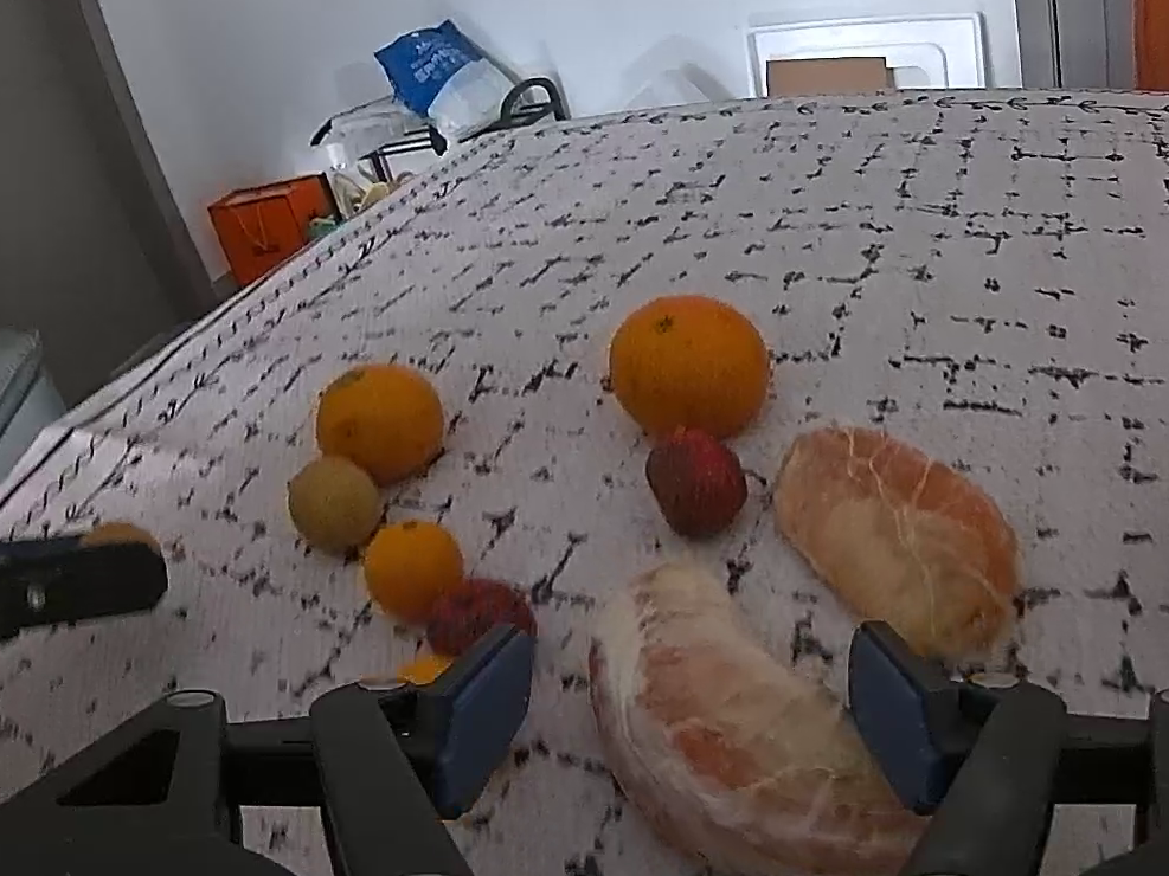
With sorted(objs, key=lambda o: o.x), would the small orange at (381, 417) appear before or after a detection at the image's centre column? before
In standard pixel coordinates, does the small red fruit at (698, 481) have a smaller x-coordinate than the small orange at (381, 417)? no
